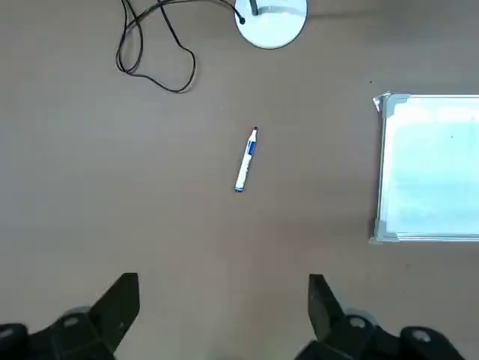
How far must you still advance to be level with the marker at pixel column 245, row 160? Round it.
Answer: approx. 45 centimetres
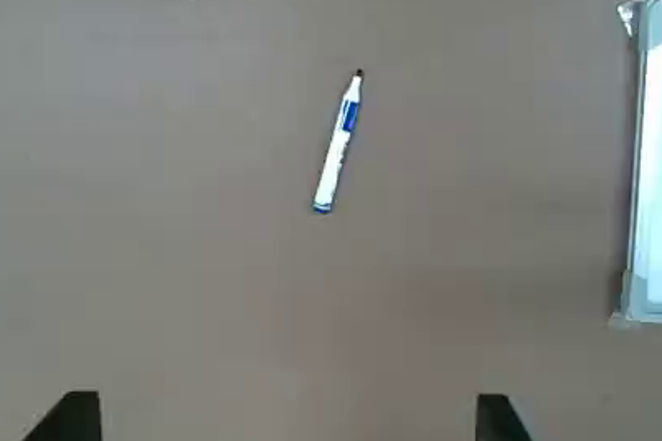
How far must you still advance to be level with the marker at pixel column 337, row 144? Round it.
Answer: approx. 45 centimetres
